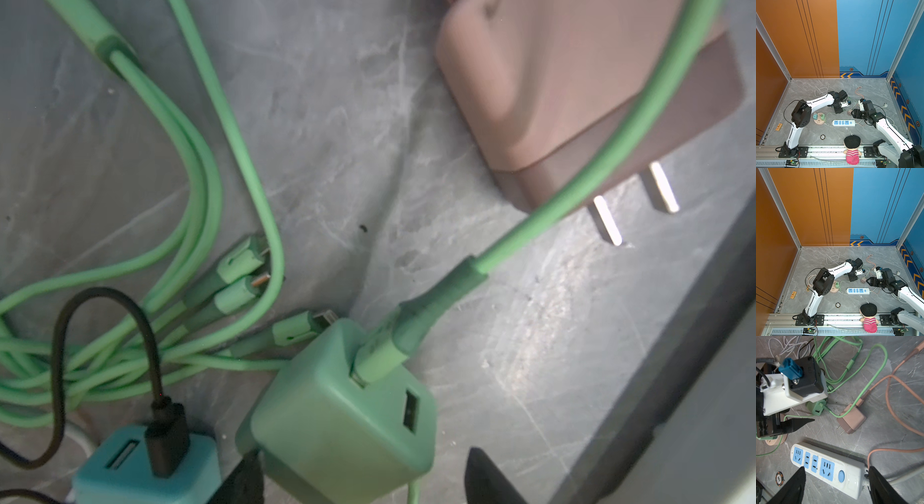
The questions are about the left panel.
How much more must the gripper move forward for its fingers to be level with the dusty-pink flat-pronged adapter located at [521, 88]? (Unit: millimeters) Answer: roughly 11 millimeters
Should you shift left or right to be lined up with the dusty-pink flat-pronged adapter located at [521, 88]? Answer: right
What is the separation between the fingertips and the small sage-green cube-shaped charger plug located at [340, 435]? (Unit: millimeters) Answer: roughly 20 millimeters
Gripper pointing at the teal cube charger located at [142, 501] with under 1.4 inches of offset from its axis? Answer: no
